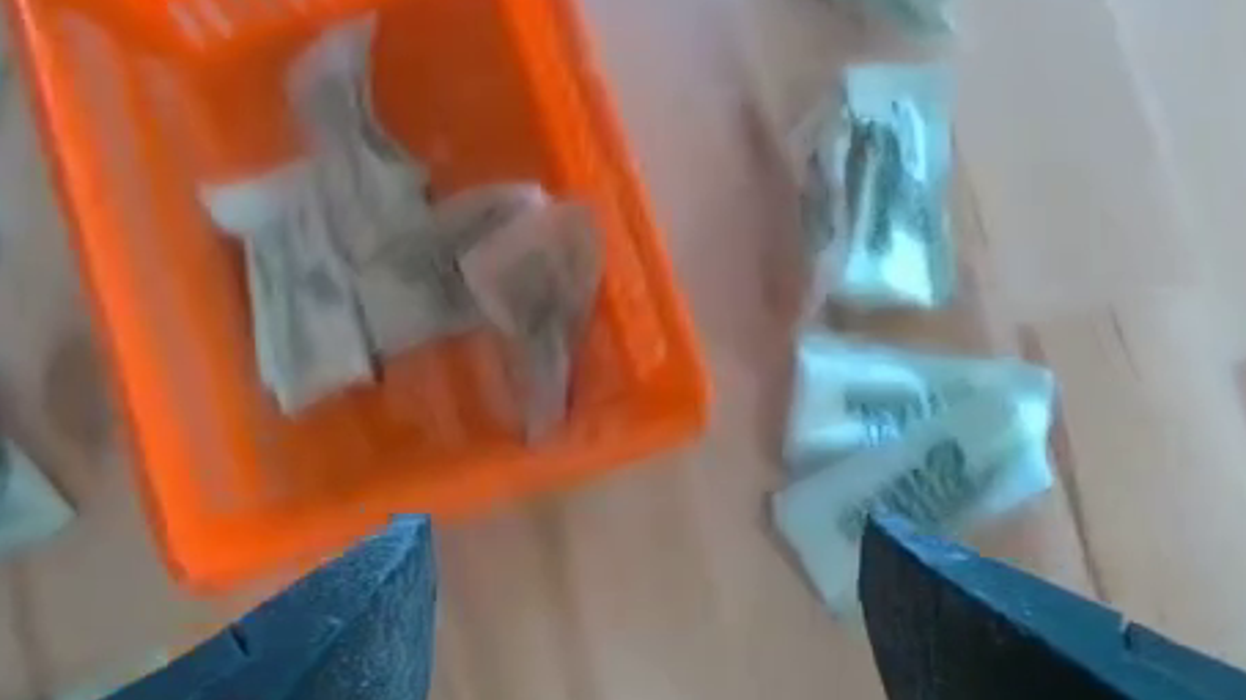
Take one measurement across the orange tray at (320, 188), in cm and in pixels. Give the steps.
True size: about 11.1 cm
Edge pixels: (81, 258), (608, 105)
Size in the image = sqrt((608 - 81)^2 + (258 - 105)^2) = 549 px
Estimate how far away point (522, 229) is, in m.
0.204
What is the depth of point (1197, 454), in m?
0.215
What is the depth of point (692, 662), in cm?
22.2
